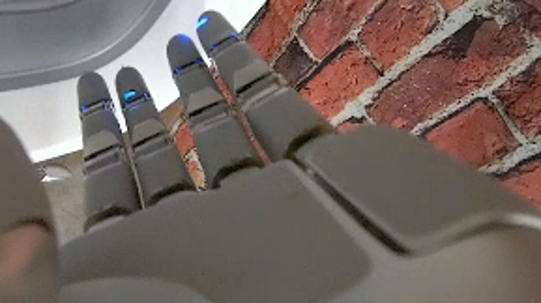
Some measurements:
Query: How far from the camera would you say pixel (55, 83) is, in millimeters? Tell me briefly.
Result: The camera is separated from pixel (55, 83) by 238 mm.
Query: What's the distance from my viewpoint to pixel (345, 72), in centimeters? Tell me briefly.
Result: Relative to the camera, pixel (345, 72) sits at a depth of 62.9 cm.
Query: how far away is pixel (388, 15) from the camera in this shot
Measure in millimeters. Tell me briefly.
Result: Looking through the camera, pixel (388, 15) is about 567 mm away.
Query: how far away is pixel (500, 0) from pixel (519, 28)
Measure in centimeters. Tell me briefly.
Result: The actual distance between pixel (519, 28) and pixel (500, 0) is close to 3.1 cm.
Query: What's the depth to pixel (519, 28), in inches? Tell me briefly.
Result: The range from the camera to pixel (519, 28) is 19.3 in.
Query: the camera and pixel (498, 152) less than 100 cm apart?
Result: yes
